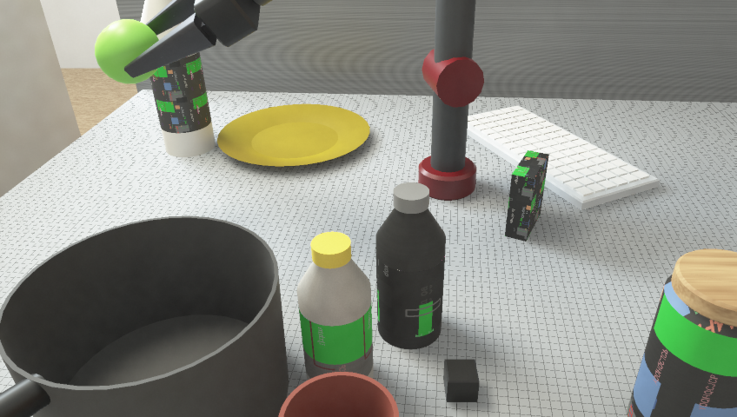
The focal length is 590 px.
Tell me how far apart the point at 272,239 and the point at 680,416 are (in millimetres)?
452

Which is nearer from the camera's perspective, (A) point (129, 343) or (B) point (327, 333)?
(B) point (327, 333)

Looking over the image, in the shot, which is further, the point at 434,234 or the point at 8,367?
the point at 434,234

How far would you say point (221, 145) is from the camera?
888 millimetres

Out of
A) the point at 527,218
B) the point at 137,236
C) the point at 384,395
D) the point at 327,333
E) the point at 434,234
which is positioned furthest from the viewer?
the point at 527,218

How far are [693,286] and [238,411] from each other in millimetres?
317

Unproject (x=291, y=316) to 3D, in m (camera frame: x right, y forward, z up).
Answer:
(-0.076, 0.580, -0.107)

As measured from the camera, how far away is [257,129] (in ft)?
3.16

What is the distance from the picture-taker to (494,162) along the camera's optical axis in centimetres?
85.5

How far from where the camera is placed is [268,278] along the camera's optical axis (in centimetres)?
49.8

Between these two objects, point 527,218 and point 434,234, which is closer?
point 434,234

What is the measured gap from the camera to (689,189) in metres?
0.77

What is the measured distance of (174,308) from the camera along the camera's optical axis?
0.57 m

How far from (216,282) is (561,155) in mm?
520

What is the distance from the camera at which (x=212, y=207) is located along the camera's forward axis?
765mm

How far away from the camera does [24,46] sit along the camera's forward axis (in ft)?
3.55

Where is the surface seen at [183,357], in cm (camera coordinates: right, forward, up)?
(-16.7, 53.1, -13.4)

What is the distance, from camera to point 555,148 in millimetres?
849

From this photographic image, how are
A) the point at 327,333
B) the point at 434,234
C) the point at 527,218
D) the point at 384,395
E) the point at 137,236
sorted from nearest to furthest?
the point at 384,395, the point at 327,333, the point at 434,234, the point at 137,236, the point at 527,218

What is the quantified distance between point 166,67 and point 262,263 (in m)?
0.45

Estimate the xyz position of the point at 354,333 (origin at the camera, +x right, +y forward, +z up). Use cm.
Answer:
(-1.1, 45.5, -9.7)

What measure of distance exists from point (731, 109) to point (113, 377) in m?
1.02

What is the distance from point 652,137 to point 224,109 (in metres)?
0.72
